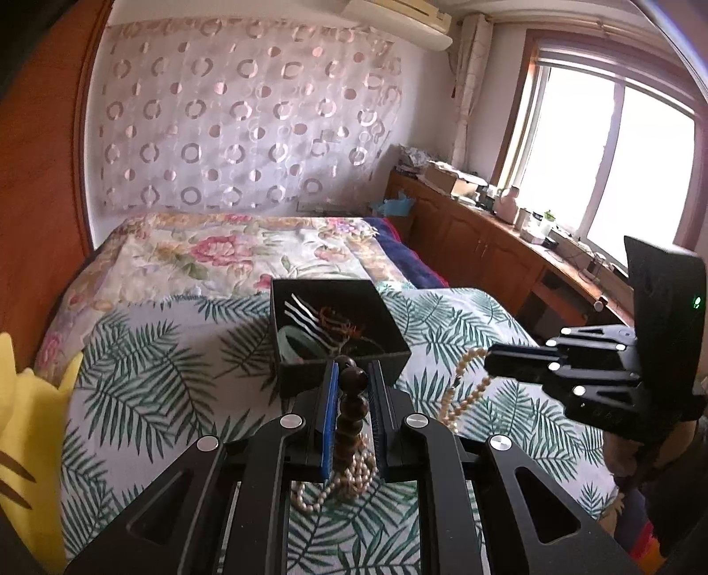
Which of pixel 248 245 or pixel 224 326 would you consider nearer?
pixel 224 326

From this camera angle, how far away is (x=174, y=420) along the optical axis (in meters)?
0.195

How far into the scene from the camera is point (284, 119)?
5.100ft

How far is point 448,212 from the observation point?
164.2 cm

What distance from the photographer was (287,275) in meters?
0.923

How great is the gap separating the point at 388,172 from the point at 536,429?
2.247 meters

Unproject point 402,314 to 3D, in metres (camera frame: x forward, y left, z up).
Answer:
(0.402, -0.073, -0.020)

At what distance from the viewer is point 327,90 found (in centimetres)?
151.1

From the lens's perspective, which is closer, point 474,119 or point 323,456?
point 323,456

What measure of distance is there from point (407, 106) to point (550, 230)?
146.9cm

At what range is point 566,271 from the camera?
1015 millimetres

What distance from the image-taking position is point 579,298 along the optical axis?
97.7 centimetres

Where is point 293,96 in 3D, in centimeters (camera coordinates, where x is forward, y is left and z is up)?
(146.3, 41.8, 142.2)

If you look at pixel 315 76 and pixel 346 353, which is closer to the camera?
pixel 346 353

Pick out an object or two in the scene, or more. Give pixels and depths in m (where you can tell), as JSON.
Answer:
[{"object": "black open box", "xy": [341, 349]}, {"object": "pearl necklace", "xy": [473, 398]}, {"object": "brown wooden bead bracelet", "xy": [352, 415]}, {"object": "floral quilt", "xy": [230, 252], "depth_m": 0.983}, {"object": "yellow cushion", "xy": [27, 442]}]

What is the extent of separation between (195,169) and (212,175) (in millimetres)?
139

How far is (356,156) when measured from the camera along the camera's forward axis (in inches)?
75.45

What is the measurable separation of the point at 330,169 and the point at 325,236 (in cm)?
95.8
